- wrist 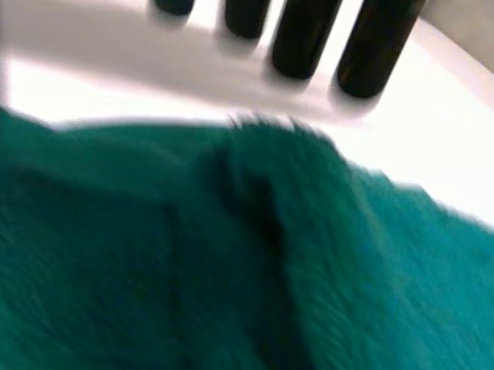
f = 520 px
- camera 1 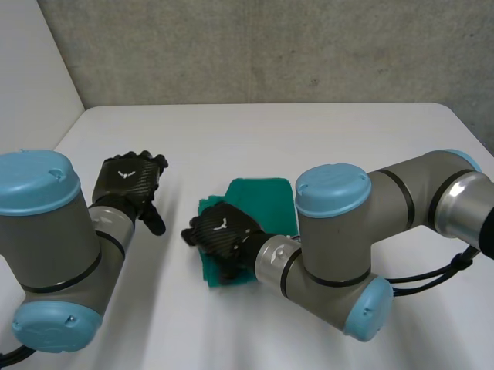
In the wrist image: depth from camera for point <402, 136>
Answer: 37.7cm.
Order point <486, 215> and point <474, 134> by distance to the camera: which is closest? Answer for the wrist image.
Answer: Point <486, 215>.
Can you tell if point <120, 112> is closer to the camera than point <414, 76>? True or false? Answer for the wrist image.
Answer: True.
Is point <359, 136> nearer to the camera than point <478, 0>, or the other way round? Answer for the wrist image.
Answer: Point <359, 136>.
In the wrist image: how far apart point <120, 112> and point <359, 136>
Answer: 16.4cm.
